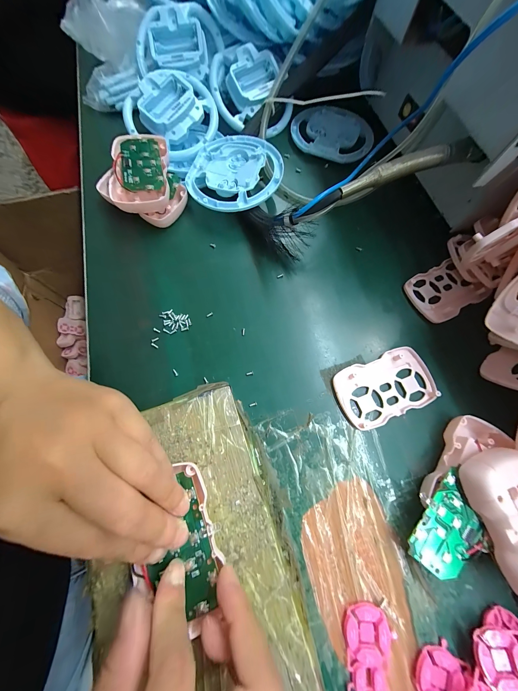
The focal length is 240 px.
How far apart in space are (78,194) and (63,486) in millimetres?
699

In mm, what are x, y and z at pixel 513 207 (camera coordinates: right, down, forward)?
(187, -102, 178)

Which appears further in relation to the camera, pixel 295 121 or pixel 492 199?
pixel 295 121

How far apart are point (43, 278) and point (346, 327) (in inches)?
37.96

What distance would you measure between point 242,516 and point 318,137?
16.55 inches

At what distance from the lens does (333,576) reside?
0.179m

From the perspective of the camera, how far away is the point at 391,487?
197 mm

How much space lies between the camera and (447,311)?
24.0 centimetres

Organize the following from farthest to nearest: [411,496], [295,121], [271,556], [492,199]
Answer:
1. [295,121]
2. [492,199]
3. [411,496]
4. [271,556]

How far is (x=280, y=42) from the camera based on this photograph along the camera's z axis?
297 mm

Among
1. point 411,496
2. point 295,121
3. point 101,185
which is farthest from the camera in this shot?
point 295,121

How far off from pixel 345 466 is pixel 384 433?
0.045 m

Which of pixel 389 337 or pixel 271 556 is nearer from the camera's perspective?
pixel 271 556

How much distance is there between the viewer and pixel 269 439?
0.204 meters

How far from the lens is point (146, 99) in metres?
0.266

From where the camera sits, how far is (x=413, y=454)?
0.206 meters

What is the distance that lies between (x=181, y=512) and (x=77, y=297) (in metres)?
0.966

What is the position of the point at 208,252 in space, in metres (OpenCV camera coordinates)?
(-0.054, -0.099, 0.259)

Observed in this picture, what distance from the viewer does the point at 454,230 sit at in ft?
0.843

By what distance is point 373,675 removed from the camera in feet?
0.523

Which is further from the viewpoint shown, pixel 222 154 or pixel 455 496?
pixel 222 154

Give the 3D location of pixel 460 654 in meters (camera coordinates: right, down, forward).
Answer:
(0.139, 0.214, 0.167)

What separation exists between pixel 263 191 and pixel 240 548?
308mm
